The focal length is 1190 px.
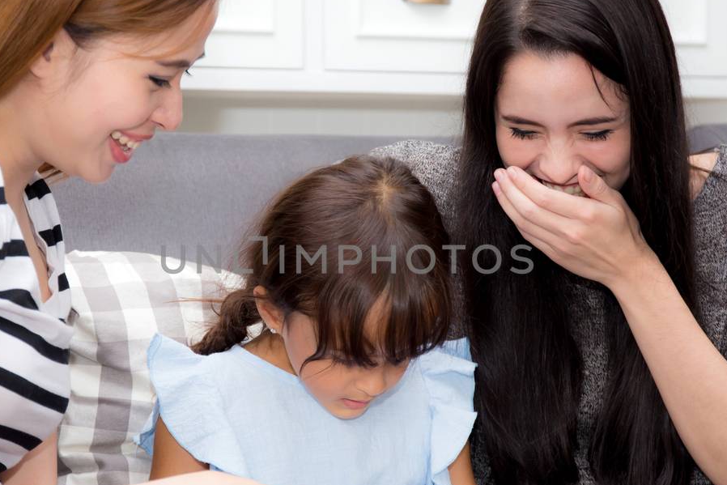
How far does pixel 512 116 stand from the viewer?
135 cm

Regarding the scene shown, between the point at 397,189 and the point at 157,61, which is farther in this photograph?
the point at 397,189

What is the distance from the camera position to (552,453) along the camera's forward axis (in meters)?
1.36

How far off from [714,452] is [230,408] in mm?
534

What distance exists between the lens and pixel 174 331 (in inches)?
56.9

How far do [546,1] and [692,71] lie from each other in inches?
44.2

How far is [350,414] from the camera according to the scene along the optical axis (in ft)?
4.14

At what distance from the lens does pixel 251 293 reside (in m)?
1.30

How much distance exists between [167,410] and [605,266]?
0.51 m

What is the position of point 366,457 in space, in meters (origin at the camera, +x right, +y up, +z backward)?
(0.00, -0.23, -1.27)

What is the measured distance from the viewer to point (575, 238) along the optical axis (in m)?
1.32

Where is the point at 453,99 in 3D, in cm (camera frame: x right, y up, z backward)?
(18, 28, -234)

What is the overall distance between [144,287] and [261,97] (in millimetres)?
891

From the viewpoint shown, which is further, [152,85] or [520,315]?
[520,315]

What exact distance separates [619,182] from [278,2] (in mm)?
886

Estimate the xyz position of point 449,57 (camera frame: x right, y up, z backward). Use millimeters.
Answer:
(160, 343, -2210)

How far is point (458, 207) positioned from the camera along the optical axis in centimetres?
146

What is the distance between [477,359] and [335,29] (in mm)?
916

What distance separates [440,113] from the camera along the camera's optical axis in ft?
8.33

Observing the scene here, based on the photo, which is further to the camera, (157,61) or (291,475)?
(291,475)

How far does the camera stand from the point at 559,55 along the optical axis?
1311 mm
